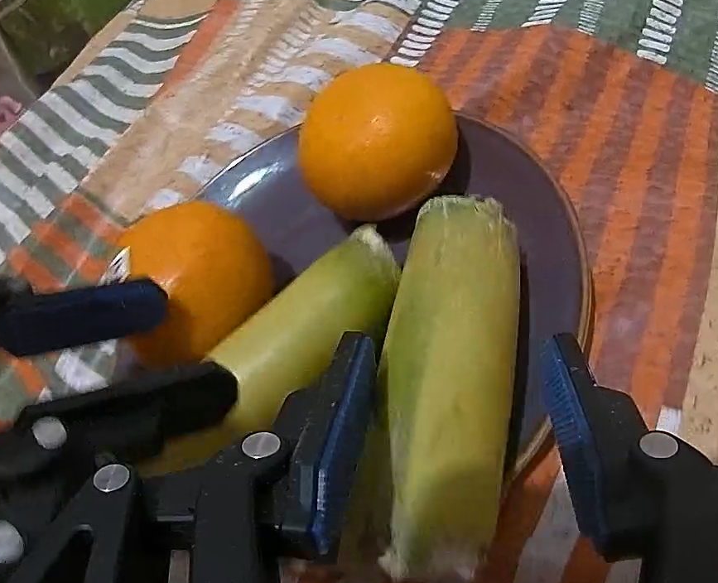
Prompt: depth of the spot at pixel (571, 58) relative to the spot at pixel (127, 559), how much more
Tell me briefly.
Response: 153 mm, approximately.

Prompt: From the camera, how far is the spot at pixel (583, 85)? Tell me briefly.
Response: 217 mm.

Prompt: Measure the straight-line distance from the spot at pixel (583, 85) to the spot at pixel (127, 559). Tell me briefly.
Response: 252 mm or so.

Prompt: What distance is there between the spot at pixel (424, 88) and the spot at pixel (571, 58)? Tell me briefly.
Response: Somewhere around 96 mm.

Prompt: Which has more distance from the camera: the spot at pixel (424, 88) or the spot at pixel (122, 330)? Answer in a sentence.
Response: I think the spot at pixel (424, 88).

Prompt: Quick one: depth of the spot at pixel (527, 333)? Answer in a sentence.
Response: The depth is 149 mm.

